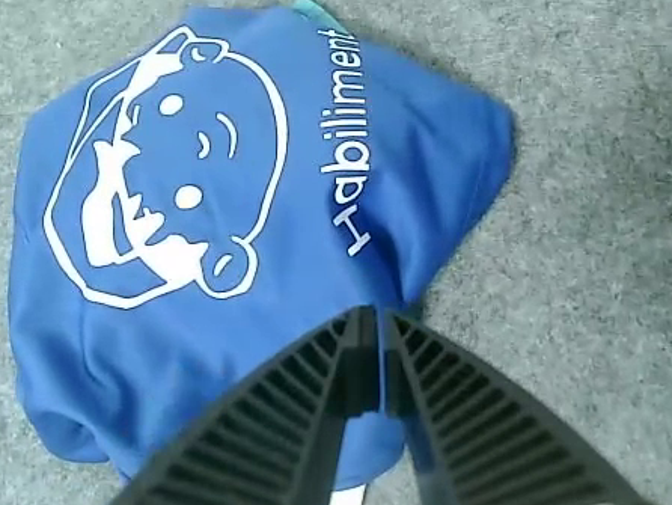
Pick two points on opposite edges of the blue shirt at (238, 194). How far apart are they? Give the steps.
Physical span ≈ 22.4 cm
Opposite edges: (11, 335), (435, 74)
Span in pixels = √((435 - 11)² + (335 - 74)²) = 498 px
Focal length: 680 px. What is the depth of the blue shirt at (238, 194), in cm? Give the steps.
Distance from the camera = focal length × physical span / span in pixels = 680 × 22.4 / 498 = 30.6 cm
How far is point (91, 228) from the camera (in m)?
0.307
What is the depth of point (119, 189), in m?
0.304
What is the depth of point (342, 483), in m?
0.286
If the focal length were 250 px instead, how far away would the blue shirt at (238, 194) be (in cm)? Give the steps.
Distance from the camera = focal length × physical span / span in pixels = 250 × 22.4 / 498 = 11.2 cm
